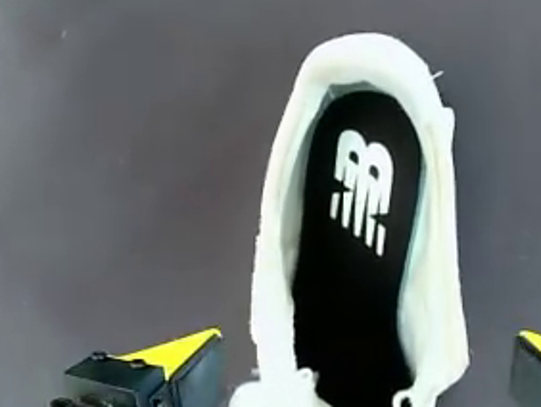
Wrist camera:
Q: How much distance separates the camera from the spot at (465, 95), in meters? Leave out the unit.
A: 0.216
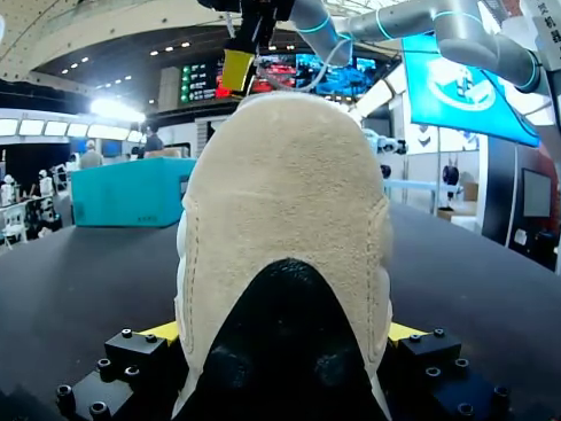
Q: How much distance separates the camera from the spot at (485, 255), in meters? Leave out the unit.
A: 0.267
